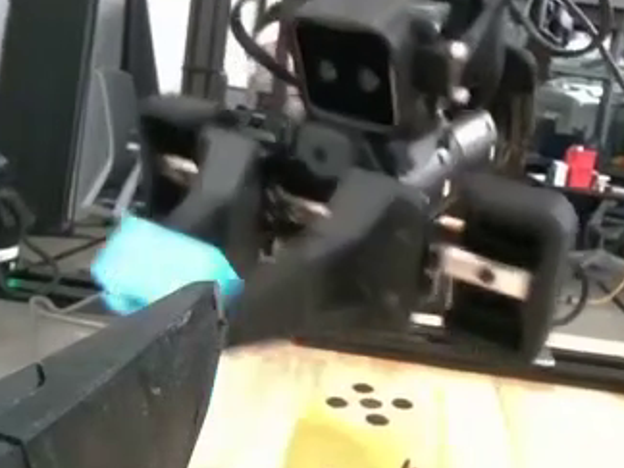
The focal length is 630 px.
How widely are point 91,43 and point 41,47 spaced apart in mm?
304

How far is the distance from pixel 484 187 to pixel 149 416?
151 millimetres

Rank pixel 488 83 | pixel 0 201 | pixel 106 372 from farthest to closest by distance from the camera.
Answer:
pixel 0 201, pixel 488 83, pixel 106 372

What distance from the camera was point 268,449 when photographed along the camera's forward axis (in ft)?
1.720

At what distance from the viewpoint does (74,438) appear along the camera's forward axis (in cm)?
7.0

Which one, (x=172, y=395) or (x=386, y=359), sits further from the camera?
(x=386, y=359)

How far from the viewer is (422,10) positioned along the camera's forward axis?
0.218m

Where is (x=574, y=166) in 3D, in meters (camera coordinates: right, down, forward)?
(1.858, -0.475, 4.237)

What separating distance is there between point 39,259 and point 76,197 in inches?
130.57

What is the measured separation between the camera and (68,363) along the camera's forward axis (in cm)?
7.9

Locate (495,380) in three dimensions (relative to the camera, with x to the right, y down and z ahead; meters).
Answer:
(0.208, 0.165, 0.698)

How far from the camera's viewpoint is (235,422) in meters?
0.561

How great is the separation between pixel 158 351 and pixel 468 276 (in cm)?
14.8

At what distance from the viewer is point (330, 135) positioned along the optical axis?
0.245 metres

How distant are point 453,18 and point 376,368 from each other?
1.658 ft

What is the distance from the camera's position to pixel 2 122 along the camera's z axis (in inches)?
158.05

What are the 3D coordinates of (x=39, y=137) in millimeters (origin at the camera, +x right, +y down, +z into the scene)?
(-1617, -585, 3987)

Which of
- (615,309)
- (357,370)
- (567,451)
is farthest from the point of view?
(615,309)

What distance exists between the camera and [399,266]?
21.0 cm

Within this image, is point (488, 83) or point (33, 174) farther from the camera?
point (33, 174)

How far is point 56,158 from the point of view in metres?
3.987

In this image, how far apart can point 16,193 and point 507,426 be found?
636mm

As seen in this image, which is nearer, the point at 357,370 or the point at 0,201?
the point at 357,370
